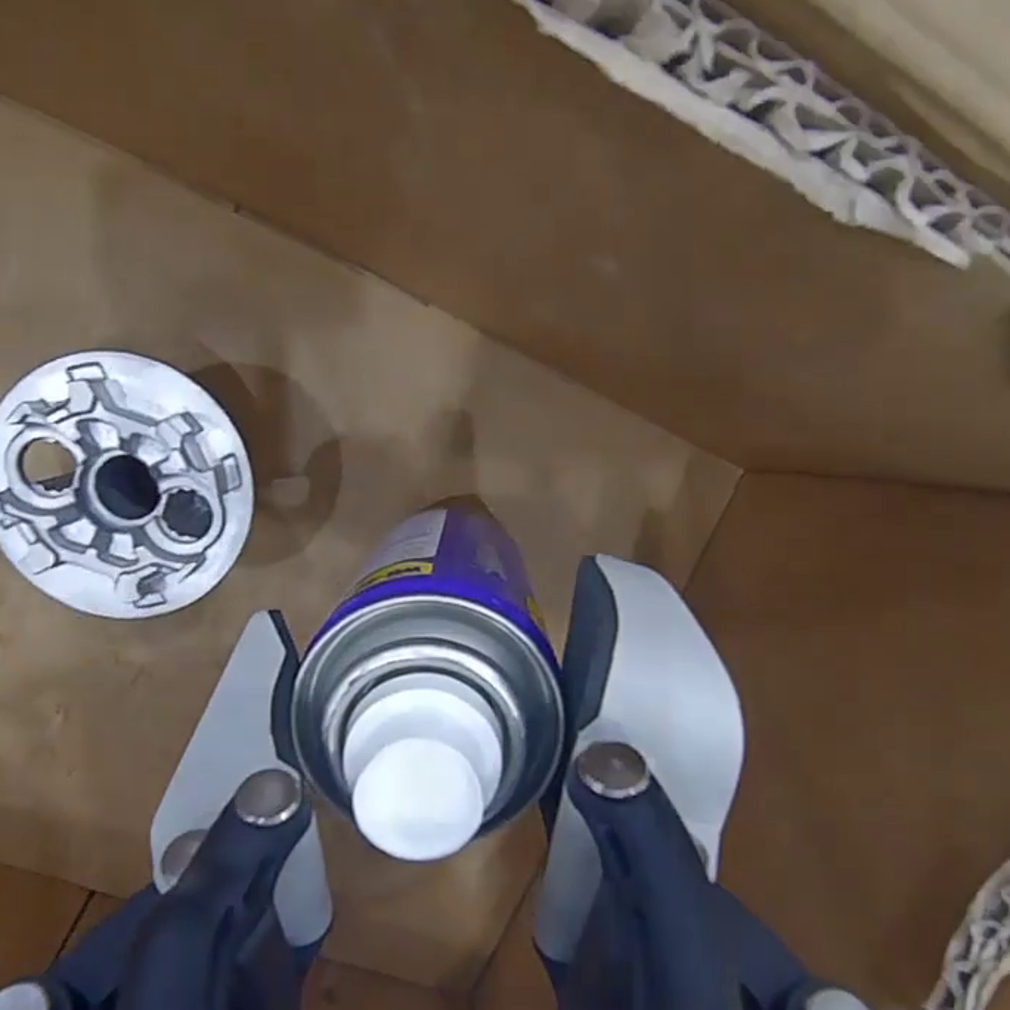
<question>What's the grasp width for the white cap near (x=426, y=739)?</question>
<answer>2.0 centimeters</answer>
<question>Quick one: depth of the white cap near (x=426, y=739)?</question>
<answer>8.9 centimeters</answer>
